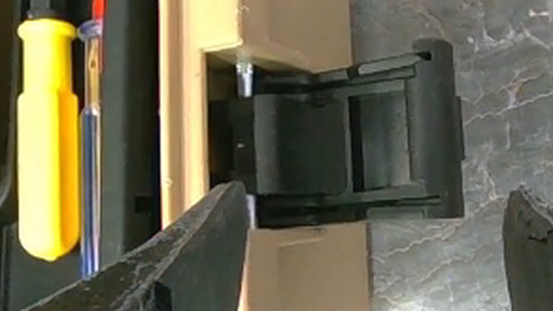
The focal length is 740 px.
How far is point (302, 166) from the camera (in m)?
0.225
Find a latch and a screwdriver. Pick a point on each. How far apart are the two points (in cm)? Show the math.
Latch: pixel (359, 142), depth ≈ 23.3 cm
Screwdriver: pixel (50, 168), depth ≈ 24.9 cm
Offset in the image plane ≈ 10.6 cm
Depth offset = 24.9 - 23.3 = 1.6 cm
Straight-line distance = √(offset in the image plane² + depth offset²) = √(10.6² + 1.6²) = 10.7 cm
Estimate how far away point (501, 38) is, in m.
0.352
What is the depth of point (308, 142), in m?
0.229
